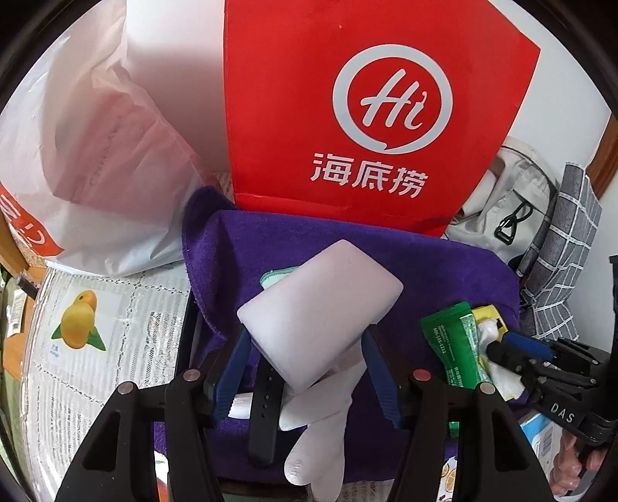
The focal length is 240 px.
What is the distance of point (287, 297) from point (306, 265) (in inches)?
0.96

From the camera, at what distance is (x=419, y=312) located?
211 millimetres

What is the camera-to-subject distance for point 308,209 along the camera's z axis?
207 mm

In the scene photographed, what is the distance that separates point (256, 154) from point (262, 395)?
16.9 cm

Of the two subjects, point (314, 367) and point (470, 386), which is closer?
point (314, 367)

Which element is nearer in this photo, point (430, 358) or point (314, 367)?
point (314, 367)

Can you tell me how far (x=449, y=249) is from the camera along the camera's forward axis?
22.7 cm

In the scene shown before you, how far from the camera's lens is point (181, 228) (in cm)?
18.4

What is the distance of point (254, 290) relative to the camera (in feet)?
0.658

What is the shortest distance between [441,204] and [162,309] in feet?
0.900

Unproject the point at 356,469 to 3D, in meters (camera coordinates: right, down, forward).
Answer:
(0.038, 0.147, 0.124)

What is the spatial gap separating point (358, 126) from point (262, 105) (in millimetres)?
65

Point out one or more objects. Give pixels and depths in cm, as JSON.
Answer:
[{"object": "white foam block", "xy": [320, 309], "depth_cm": 11.2}]

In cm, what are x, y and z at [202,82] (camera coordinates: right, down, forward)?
(-10.9, -20.0, 17.9)

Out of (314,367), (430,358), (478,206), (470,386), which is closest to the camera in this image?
(314,367)

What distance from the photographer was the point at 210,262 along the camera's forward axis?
0.178 metres

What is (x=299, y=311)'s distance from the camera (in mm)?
111

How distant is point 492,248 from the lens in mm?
229
